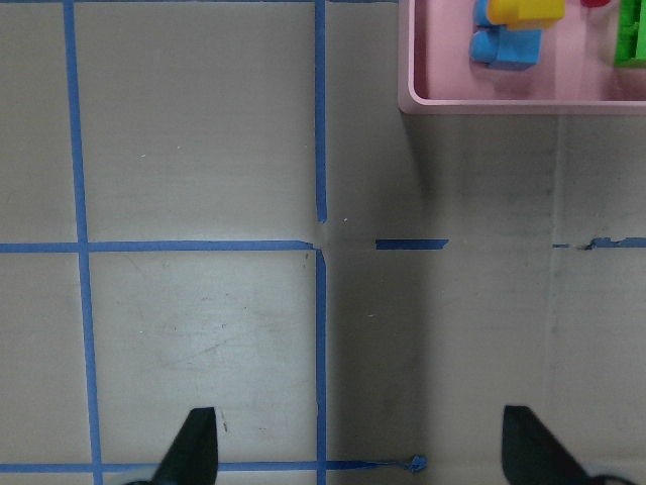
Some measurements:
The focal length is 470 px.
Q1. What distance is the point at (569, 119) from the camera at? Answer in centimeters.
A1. It's about 46.8 cm away.

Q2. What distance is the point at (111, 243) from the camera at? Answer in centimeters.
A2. It's about 47.3 cm away.

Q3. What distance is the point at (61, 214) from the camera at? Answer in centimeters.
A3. It's about 47.0 cm away.

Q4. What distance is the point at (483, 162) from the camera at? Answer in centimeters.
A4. It's about 47.1 cm away.

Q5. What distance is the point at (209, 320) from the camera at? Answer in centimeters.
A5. It's about 48.5 cm away.

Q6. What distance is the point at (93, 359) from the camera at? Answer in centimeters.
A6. It's about 48.7 cm away.

